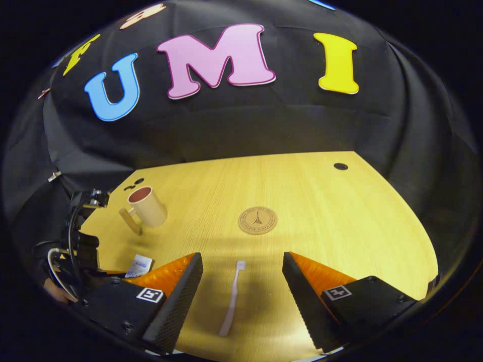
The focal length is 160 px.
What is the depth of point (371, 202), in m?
0.311
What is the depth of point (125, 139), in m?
0.580
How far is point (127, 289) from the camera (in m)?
0.061
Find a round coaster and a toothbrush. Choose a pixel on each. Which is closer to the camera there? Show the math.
Round coaster: at (257, 220), depth ~ 35.6 cm
Toothbrush: at (233, 299), depth ~ 20.4 cm
Compare the depths: 20.4 < 35.6
Closer to the camera: toothbrush
